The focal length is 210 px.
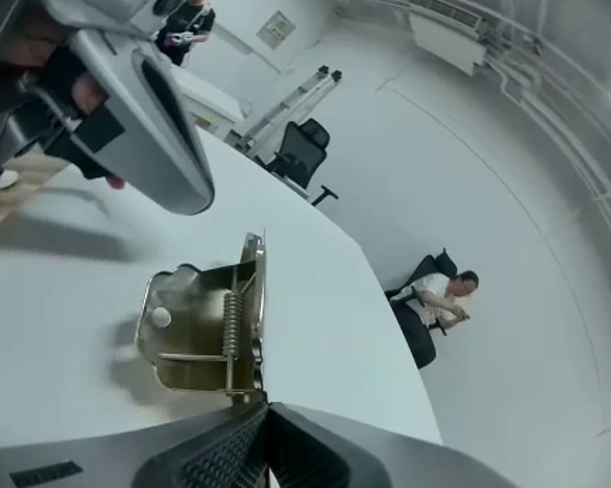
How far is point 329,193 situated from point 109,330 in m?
1.942

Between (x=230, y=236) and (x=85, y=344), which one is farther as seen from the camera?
(x=230, y=236)

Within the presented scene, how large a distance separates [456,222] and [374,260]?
0.954 meters

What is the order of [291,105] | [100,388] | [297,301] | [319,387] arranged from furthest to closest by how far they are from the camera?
1. [291,105]
2. [297,301]
3. [319,387]
4. [100,388]

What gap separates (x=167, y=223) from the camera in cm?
19.2

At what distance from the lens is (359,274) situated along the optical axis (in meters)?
0.505

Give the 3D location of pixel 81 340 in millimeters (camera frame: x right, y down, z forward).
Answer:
(-132, 50, 75)

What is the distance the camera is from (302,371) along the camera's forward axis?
0.619ft

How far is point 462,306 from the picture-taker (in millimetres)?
1892

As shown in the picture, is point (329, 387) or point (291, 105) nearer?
point (329, 387)

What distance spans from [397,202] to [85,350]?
2.621 meters

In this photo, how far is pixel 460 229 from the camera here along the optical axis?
202.5cm

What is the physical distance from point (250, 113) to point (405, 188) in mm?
2788

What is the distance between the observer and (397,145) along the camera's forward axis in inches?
95.21

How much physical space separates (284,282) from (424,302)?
1.733 metres

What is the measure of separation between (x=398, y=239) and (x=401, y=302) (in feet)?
2.632

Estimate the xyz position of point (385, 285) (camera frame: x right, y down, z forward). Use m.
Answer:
(0.912, 0.439, 2.338)

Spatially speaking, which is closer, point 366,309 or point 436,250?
point 366,309

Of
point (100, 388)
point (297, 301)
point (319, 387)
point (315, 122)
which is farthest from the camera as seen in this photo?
point (315, 122)

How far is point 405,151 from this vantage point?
237.0 cm

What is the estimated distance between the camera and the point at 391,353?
14.56 inches

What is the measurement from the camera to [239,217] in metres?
0.293

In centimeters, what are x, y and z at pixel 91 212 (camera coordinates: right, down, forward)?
(-18.1, -3.9, 13.3)
